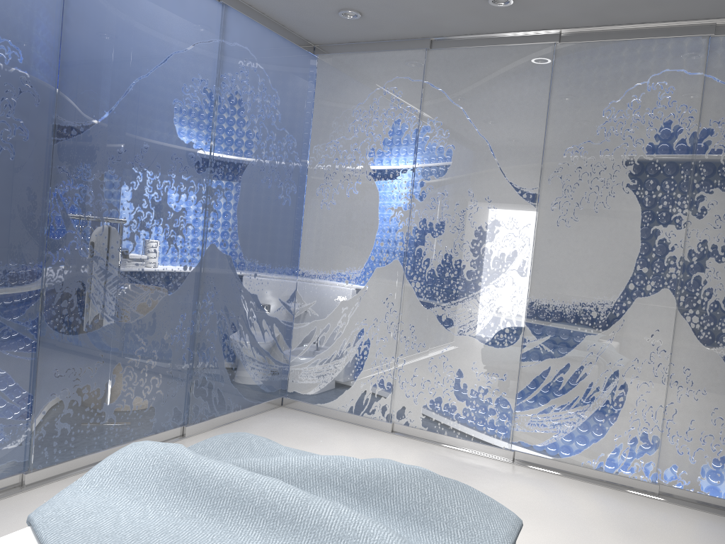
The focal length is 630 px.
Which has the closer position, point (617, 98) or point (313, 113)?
point (617, 98)

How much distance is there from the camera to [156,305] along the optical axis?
361 centimetres

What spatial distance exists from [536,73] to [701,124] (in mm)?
1015

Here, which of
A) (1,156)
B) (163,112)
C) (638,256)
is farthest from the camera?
(638,256)

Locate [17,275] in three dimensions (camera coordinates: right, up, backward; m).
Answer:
(-1.58, -0.01, -2.87)

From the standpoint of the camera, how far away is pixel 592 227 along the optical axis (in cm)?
385

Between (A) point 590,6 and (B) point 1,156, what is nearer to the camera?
(B) point 1,156

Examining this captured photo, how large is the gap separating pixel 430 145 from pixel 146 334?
2214 mm

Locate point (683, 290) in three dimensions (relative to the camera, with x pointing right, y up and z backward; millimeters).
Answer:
(1863, -109, -3644)

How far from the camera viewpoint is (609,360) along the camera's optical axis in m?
3.80

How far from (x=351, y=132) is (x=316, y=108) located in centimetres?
36

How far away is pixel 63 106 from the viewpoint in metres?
2.95

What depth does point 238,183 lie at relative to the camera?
4.10 meters

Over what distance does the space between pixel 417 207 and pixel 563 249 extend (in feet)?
3.35

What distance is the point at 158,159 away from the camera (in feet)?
11.5

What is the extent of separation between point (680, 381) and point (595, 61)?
198 centimetres

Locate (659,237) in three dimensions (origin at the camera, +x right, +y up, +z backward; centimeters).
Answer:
(174, 20, -368)

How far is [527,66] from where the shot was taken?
13.1 feet

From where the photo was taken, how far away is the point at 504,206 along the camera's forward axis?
4075 mm

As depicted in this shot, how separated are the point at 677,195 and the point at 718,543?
1866 mm

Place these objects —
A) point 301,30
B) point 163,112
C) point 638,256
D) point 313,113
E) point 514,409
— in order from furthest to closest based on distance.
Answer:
point 313,113 → point 301,30 → point 514,409 → point 638,256 → point 163,112

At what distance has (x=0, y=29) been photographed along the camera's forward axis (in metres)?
2.68

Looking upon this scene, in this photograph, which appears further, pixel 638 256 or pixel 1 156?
pixel 638 256
